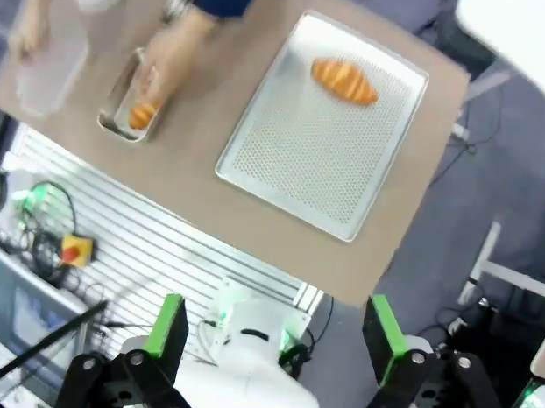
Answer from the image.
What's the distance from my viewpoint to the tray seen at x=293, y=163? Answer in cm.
61.8

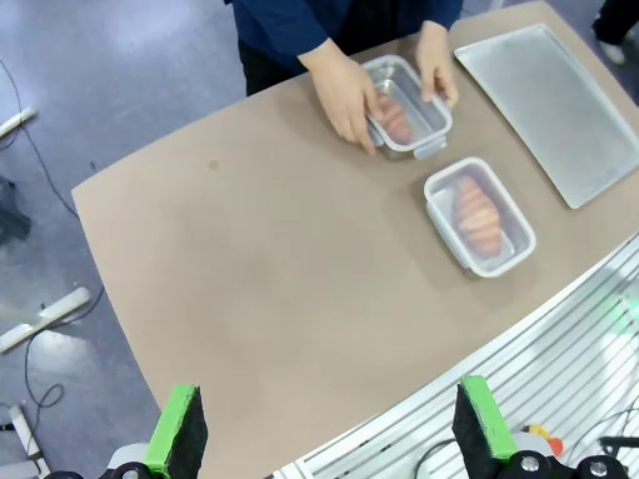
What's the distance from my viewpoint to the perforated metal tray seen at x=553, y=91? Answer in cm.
87.0

